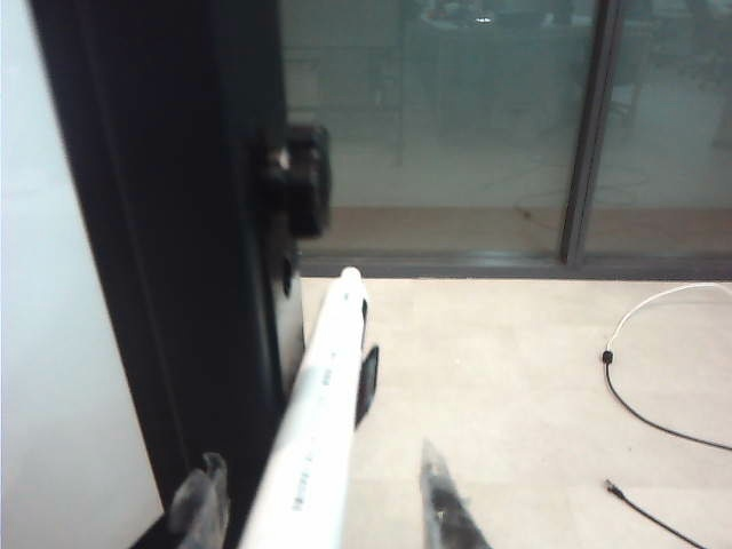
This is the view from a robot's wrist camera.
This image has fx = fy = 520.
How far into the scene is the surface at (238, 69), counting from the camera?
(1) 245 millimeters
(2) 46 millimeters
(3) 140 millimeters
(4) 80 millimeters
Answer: (4) 80 millimeters
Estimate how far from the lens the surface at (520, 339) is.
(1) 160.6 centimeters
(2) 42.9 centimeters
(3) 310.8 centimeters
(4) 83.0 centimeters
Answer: (1) 160.6 centimeters
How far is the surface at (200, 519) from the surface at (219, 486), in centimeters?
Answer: 0.8 centimeters
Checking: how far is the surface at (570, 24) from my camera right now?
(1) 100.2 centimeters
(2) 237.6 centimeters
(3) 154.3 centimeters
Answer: (3) 154.3 centimeters
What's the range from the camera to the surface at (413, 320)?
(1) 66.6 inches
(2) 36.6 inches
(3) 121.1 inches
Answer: (1) 66.6 inches
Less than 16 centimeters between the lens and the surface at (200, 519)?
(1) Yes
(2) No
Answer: (1) Yes
